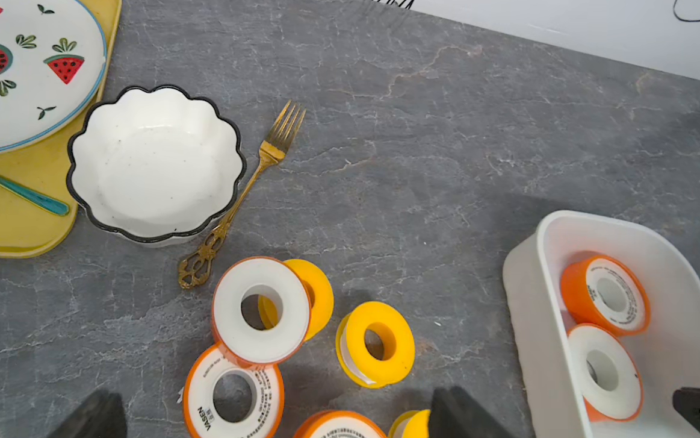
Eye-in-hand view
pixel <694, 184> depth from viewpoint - 24.2 inches
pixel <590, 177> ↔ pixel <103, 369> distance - 22.0 inches
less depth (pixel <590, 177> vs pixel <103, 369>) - pixel <103, 369>
